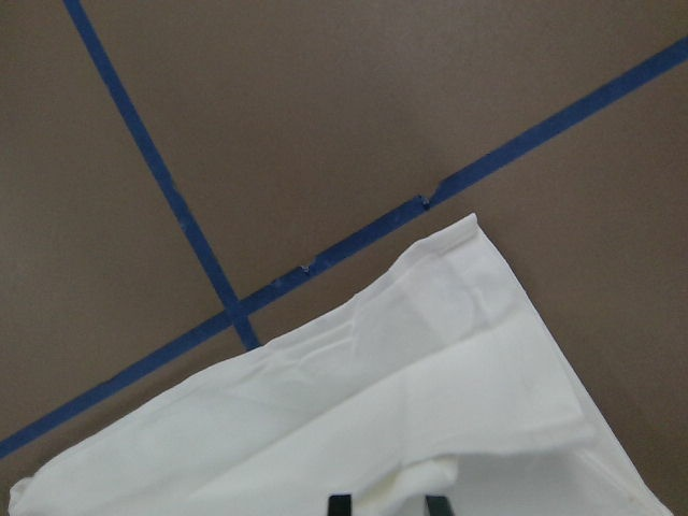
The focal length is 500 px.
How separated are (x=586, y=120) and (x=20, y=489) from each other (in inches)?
15.57

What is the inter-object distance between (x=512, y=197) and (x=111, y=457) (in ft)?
0.907

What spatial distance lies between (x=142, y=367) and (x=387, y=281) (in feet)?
0.518

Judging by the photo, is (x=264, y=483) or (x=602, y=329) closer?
(x=602, y=329)

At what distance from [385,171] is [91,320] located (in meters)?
0.201

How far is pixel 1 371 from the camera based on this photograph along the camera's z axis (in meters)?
0.320

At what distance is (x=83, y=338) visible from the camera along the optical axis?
307mm

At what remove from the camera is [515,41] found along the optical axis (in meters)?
0.256

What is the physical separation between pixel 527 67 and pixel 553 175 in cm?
5.8

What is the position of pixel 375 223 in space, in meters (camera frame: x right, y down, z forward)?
(0.017, -0.018, 0.271)

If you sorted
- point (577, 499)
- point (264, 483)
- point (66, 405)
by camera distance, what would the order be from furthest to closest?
point (66, 405)
point (264, 483)
point (577, 499)

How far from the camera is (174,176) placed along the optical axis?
0.971 feet

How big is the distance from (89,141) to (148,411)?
169mm

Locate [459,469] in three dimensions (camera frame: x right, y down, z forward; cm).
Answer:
(5.7, 10.7, 24.9)

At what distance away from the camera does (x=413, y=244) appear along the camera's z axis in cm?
26.0

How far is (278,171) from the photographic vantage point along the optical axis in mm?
282

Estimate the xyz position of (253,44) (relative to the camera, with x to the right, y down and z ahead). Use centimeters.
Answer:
(-5.3, -12.2, 28.6)

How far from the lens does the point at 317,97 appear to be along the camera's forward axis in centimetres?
27.8

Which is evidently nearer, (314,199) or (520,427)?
(520,427)

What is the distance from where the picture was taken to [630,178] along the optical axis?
24.4 centimetres

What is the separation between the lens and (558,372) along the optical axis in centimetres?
24.5

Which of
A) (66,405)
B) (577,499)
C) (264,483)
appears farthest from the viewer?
(66,405)
